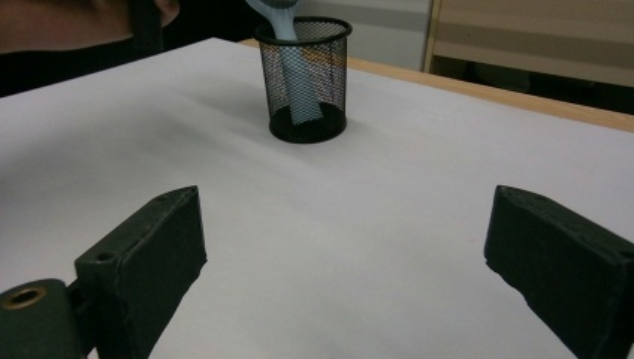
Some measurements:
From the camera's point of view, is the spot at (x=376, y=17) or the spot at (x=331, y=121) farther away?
The spot at (x=376, y=17)
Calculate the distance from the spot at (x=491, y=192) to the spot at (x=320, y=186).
5.3 inches
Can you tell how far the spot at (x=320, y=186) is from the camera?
10.6 inches
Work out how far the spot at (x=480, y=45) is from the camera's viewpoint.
50.6 inches
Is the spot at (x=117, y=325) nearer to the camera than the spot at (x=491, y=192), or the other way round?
The spot at (x=117, y=325)
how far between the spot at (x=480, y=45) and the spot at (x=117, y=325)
59.7 inches
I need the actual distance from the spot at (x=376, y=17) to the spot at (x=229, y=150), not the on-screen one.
54.1 inches
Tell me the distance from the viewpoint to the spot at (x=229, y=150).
12.6 inches
